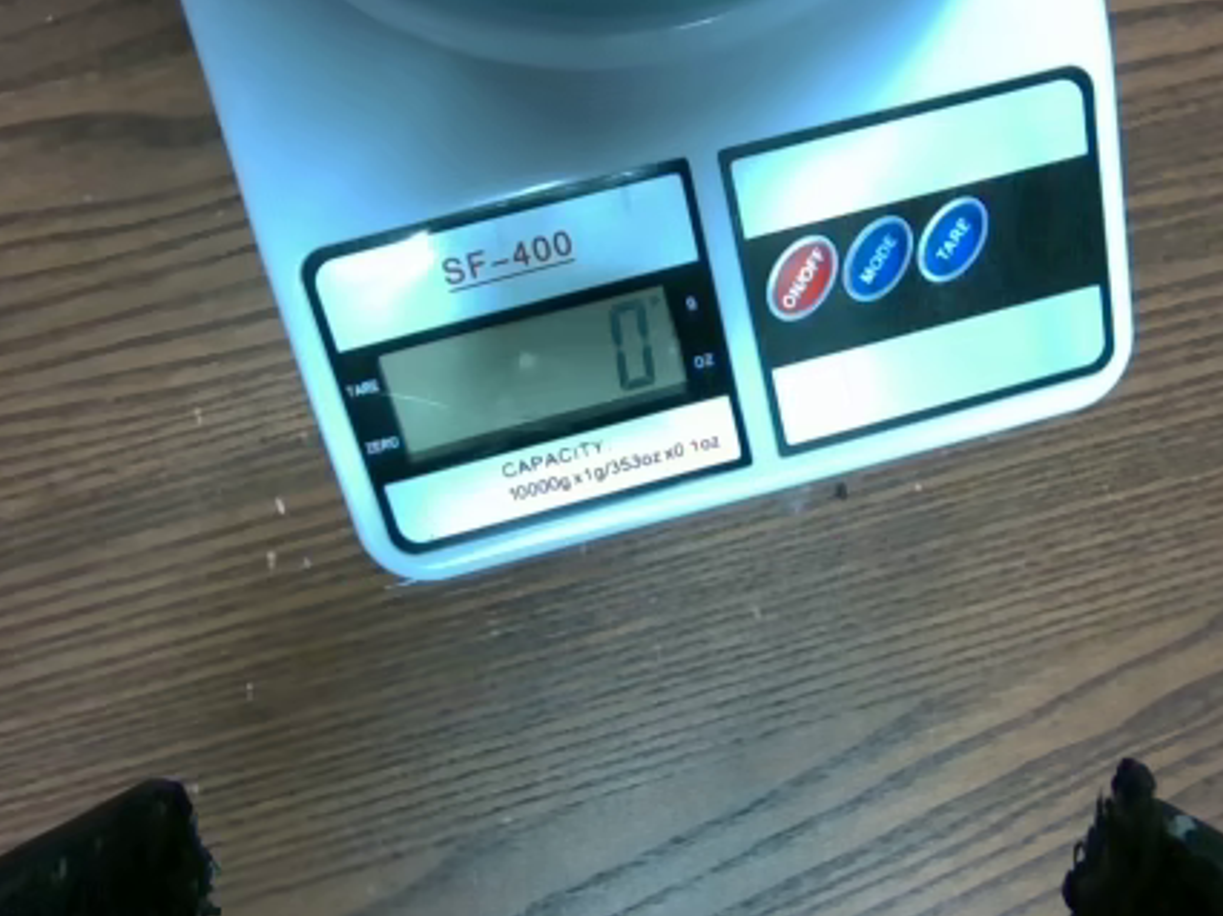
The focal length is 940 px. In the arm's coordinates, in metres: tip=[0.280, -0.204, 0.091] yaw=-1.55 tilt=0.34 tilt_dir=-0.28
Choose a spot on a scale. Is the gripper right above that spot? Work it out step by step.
Scale: pixel (693, 231)
Where the gripper would land: (606, 609)
Offset right in the picture ≈ 0.014 m
Offset up in the picture ≈ 0.073 m
Picture right, in the arm's axes = (cos(yaw), sin(yaw)) = (cos(-1.55), sin(-1.55)) = (0.021, -1.000)
Picture up, in the arm's axes = (-sin(yaw), cos(yaw)) = (1.000, 0.021)
Move = offset right * picture right + offset up * picture up = 0.014 * (0.021, -1.000) + 0.073 * (1.000, 0.021) = (0.073, -0.012) m
New position = tip + move = (0.280, -0.204) + (0.073, -0.012) = (0.353, -0.216) m
Length of the move = sqrt(0.073^2 + (-0.012)^2) = 0.074 m
Lined up (within 0.02 m)? 0.074 >= 0.02, so no
